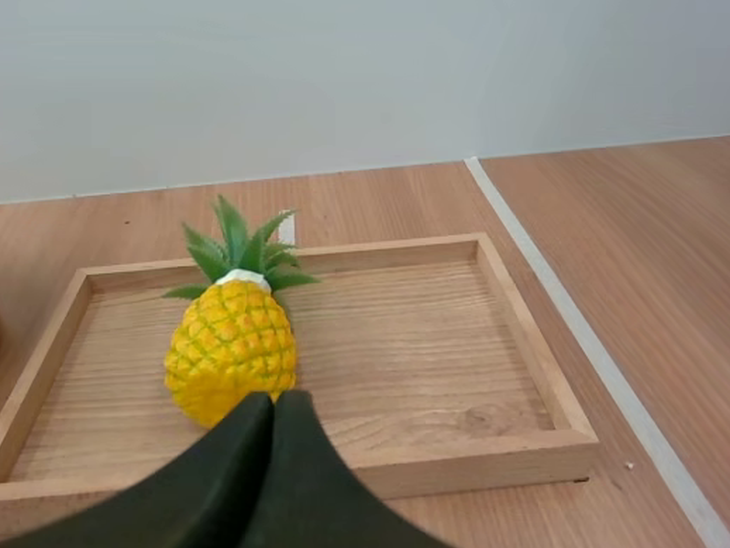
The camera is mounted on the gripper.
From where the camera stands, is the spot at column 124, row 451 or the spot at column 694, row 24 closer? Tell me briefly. The spot at column 124, row 451 is closer to the camera.
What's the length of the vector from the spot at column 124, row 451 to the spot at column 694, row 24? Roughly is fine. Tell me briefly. Somewhere around 51cm.
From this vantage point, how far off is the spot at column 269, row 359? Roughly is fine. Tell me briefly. The spot at column 269, row 359 sits about 23cm away.
